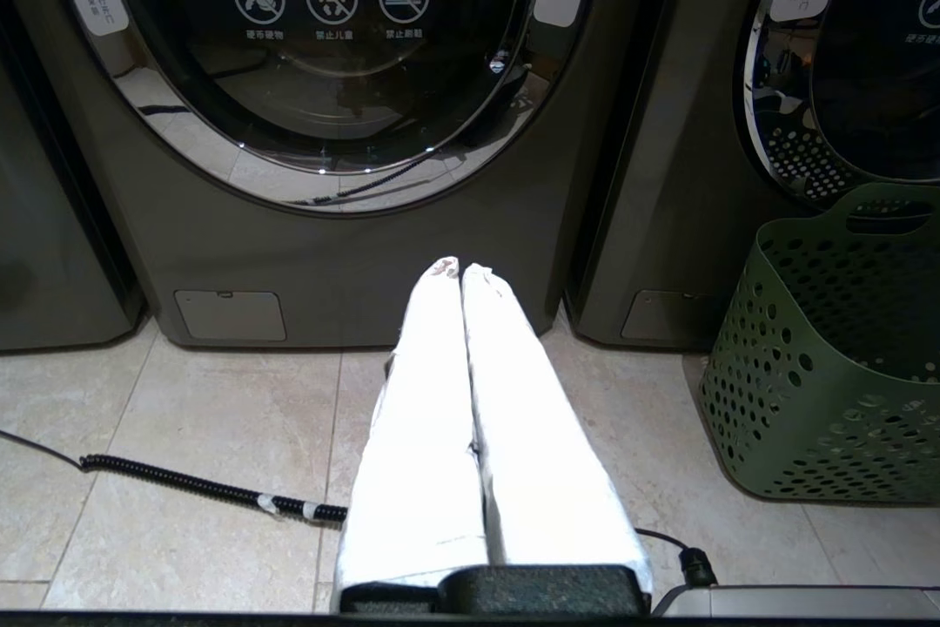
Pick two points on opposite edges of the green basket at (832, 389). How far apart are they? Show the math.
Actual size ≈ 38.0 cm
Endpoints: (832, 209), (832, 500)
Size in the image = 500 − 209 = 291 px
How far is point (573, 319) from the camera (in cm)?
99.5
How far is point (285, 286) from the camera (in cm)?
85.1
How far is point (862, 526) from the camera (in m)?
0.760
